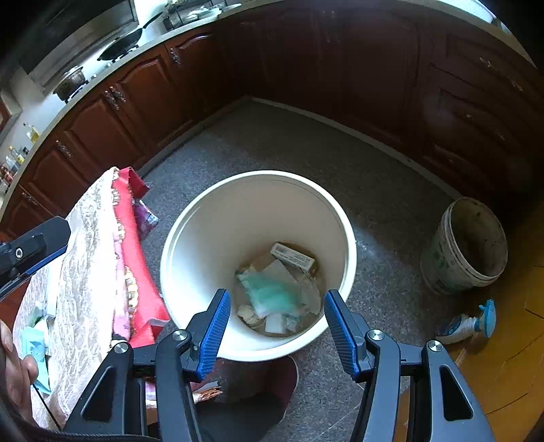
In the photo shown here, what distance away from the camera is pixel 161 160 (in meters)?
1.244

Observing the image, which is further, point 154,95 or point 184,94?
point 184,94

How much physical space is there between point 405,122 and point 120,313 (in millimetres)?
1023

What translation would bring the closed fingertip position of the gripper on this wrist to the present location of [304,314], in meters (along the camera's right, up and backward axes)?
(0.064, -0.120, -0.303)

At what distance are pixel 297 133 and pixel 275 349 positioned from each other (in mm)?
1128

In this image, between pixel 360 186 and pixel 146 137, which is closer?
pixel 360 186

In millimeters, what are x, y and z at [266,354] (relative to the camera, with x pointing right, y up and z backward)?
(-9, -123, -207)

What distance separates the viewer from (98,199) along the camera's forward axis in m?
0.282

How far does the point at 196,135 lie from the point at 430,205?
1.502 meters

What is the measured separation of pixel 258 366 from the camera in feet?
1.950

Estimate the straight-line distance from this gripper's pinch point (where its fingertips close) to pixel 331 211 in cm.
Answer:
19.3

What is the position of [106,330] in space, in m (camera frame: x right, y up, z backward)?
(-0.134, -0.071, -0.118)

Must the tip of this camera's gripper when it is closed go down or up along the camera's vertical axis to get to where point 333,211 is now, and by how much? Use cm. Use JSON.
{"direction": "up", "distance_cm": 7.8}

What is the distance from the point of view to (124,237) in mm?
238

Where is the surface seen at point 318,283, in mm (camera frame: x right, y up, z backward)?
(100, -93, -457)

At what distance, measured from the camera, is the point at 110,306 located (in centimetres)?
14.0

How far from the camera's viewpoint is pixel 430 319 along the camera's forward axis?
0.529 meters

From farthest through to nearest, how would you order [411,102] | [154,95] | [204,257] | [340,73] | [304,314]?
[154,95] > [340,73] > [411,102] > [304,314] > [204,257]

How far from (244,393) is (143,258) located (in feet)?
1.871

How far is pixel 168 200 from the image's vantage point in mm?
1038

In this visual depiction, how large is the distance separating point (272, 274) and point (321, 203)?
23.0 cm

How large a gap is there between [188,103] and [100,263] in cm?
135.7

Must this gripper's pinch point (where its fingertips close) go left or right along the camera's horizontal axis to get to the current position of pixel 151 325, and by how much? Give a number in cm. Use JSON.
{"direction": "left", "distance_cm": 10.8}

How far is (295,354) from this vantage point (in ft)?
1.903

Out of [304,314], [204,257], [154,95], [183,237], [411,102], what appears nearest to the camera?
[183,237]

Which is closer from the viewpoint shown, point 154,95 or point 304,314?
point 304,314

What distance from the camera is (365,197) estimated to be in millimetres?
802
